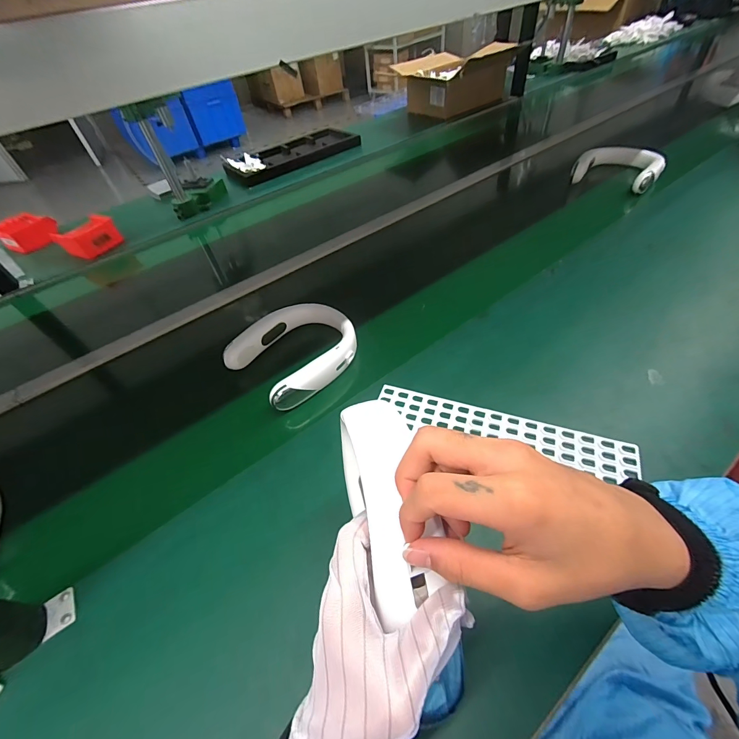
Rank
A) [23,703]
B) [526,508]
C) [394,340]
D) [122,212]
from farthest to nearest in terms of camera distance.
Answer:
[122,212] → [394,340] → [23,703] → [526,508]

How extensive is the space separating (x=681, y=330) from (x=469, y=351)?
1.078 ft

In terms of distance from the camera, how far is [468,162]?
5.373ft

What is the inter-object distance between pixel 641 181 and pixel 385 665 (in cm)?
114.5

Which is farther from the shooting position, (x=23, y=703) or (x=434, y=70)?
(x=434, y=70)

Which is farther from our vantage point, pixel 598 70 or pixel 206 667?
pixel 598 70

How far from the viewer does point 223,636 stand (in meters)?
0.373

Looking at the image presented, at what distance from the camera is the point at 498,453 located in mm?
176

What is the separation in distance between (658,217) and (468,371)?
0.643 m

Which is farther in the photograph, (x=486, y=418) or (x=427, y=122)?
(x=427, y=122)

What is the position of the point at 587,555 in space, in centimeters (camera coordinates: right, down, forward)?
(9.9, 8.4, 15.7)

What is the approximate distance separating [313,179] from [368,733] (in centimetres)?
146.8

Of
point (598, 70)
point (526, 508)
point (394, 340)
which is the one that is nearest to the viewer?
point (526, 508)

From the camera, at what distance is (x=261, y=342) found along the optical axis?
0.615m

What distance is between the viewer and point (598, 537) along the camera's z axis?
158mm

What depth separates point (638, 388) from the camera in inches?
20.15

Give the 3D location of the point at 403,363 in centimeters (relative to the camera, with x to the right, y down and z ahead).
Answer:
(6.0, -1.0, 61.3)

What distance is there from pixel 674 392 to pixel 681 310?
19.4cm

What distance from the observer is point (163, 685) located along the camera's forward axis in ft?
1.154

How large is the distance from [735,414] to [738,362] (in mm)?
83

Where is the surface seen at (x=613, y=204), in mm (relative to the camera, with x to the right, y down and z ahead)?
(623, -421, 886)

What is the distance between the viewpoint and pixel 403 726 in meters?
0.162

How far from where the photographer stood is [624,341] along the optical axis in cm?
57.6
